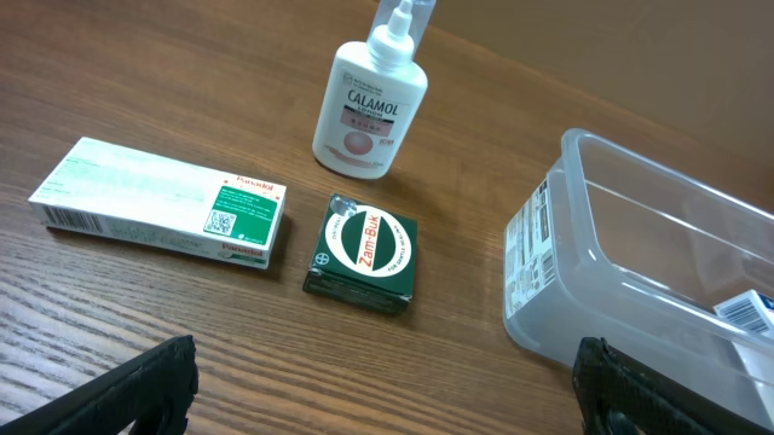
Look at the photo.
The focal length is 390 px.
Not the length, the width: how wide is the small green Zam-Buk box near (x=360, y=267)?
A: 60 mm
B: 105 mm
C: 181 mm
A: 60 mm
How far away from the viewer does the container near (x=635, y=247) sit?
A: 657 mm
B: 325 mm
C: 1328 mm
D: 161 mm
B: 325 mm
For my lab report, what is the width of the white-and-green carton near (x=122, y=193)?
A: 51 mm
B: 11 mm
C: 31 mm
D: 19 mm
A: 51 mm
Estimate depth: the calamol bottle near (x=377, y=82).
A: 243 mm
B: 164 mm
A: 243 mm
